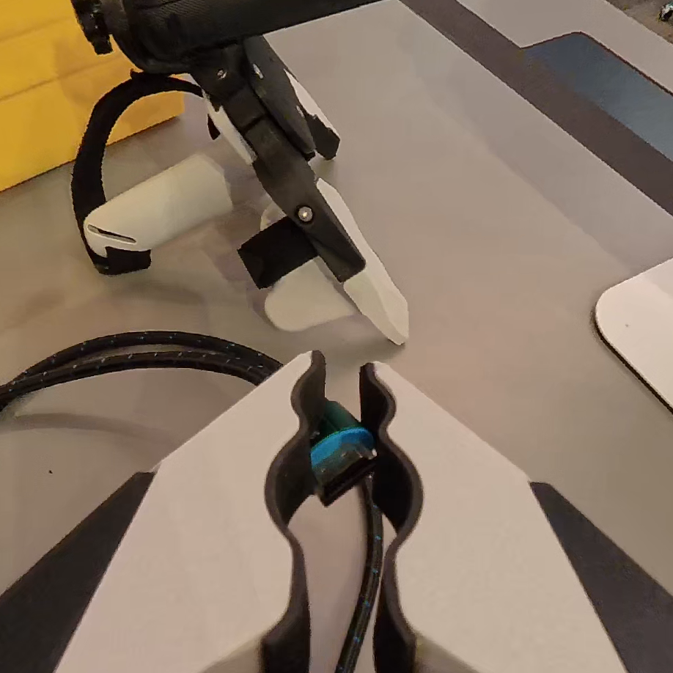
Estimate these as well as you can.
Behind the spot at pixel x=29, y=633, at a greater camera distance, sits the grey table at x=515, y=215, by 320 millimeters.
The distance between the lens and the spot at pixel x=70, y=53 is 324 millimeters.
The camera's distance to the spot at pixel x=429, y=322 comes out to 323 millimeters.
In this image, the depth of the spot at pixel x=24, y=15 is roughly 295 millimeters.
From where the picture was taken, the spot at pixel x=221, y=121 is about 245 millimeters away.
